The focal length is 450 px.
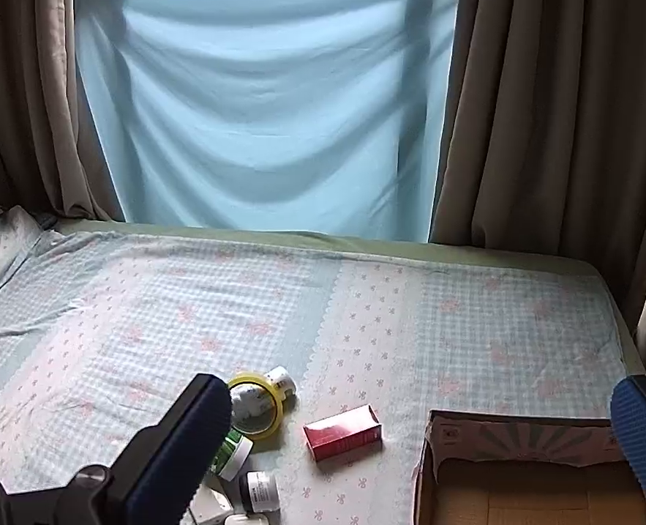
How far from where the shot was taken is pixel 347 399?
2.255 feet

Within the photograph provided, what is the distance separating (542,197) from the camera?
0.941 m

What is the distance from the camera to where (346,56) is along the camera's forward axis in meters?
1.080

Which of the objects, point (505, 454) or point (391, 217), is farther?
point (391, 217)

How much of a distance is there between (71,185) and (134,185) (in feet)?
0.876

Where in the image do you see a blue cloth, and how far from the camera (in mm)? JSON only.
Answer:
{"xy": [265, 97], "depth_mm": 1193}

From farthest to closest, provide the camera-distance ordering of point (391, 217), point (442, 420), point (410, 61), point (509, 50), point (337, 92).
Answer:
point (391, 217), point (337, 92), point (410, 61), point (509, 50), point (442, 420)

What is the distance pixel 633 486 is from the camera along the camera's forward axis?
449mm

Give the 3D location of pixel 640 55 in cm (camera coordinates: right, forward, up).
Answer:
(63.9, 68.7, 44.2)

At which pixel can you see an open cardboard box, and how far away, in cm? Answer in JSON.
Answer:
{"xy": [536, 492], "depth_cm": 49.3}

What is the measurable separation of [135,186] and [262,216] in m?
0.497

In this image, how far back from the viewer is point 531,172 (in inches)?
36.70

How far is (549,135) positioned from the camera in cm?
86.0

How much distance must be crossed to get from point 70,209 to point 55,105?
13.20 inches

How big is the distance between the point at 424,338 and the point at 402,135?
1.994 ft

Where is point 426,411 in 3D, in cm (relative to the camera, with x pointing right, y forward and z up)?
(15.2, 64.7, -22.8)

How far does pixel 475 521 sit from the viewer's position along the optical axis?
0.478m

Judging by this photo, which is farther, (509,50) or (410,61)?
(410,61)

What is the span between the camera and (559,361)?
0.685 metres
